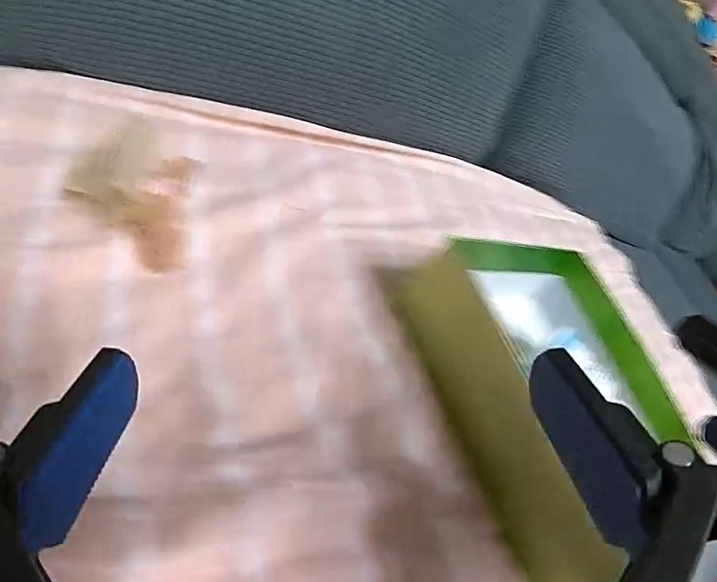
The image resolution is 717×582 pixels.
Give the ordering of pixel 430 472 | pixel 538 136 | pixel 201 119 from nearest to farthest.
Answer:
1. pixel 430 472
2. pixel 201 119
3. pixel 538 136

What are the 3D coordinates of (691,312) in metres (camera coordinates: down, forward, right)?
(0.082, 0.930, 0.784)

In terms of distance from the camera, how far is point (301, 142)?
0.454m

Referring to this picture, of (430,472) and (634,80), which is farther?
(634,80)

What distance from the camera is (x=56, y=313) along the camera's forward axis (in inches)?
9.20

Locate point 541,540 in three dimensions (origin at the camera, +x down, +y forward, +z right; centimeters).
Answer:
(16.0, 25.4, 11.3)

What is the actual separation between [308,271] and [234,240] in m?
0.060

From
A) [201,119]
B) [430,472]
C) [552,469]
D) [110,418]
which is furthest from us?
[201,119]

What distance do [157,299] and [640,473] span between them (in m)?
0.272

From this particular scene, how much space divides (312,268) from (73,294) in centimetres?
17.6

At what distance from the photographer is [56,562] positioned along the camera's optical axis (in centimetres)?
14.9

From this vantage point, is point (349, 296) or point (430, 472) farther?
point (349, 296)

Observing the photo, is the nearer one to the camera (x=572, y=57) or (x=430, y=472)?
(x=430, y=472)

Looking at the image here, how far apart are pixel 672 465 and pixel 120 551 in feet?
0.685

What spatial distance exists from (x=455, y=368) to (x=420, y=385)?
0.094ft

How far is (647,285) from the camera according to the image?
841mm

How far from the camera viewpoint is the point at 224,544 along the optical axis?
0.663 feet

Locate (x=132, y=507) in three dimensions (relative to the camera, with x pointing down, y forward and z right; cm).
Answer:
(10.7, 19.2, -10.4)

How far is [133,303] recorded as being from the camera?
0.267m

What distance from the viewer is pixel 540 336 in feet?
1.492

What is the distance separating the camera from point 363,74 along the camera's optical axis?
44.8cm

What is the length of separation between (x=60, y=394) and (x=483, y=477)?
0.851 ft

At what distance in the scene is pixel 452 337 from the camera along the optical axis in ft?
1.056
